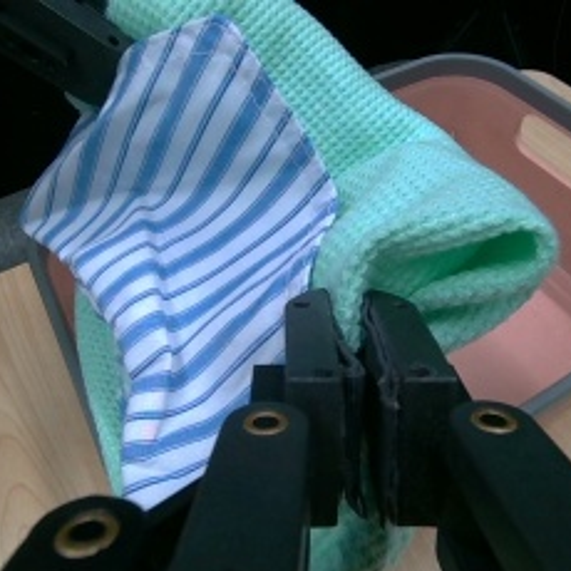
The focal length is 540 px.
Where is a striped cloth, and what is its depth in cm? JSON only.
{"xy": [182, 207], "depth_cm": 14.2}
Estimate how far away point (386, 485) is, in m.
0.078
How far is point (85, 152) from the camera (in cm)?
14.0
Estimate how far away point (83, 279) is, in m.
0.135
